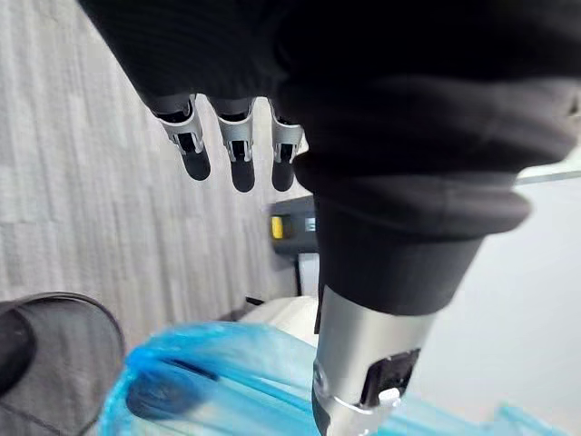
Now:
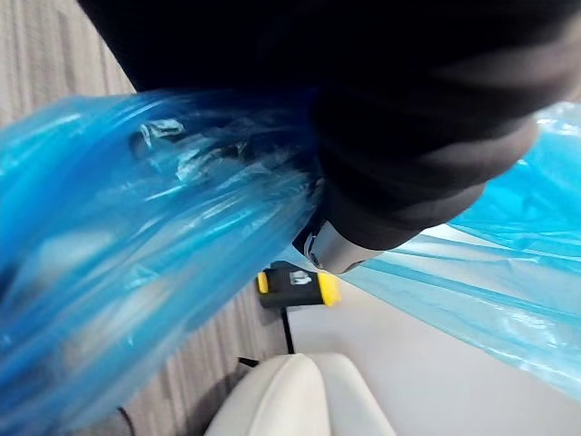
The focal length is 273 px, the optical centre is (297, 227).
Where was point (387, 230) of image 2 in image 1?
on the gripper
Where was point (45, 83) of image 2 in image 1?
hidden
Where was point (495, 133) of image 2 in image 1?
on the gripper
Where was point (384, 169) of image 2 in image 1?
on the gripper
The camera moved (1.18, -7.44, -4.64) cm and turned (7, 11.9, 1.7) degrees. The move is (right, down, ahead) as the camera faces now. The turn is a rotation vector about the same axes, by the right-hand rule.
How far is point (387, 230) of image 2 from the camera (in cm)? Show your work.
Match in image 1: it moves with the camera, so can't triangulate
Estimated depth ≈ 8.9 cm
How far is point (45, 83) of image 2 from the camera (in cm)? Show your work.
Match in image 1: hidden, so can't triangulate
Estimated depth ≈ 67.2 cm
